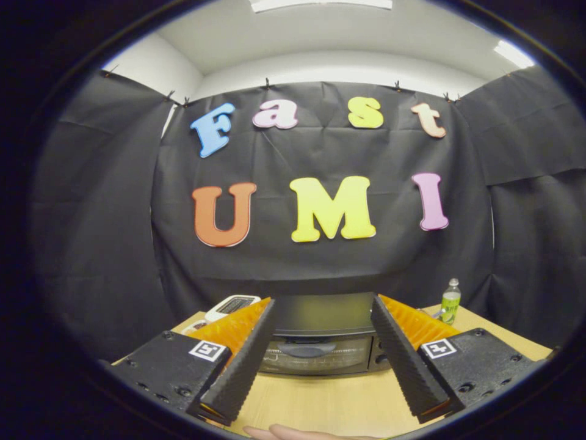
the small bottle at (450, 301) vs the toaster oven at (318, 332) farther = small bottle
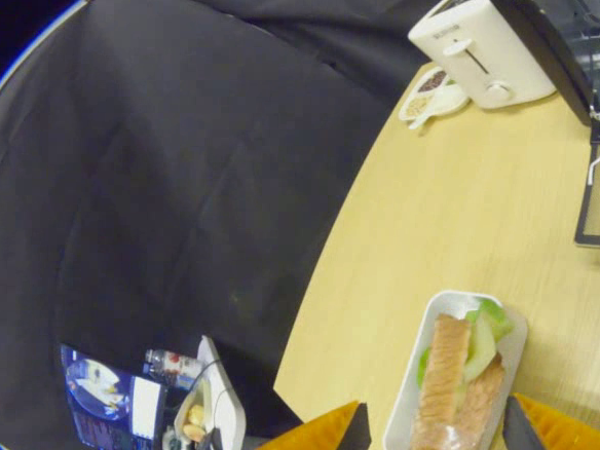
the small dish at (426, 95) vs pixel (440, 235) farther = small dish at (426, 95)
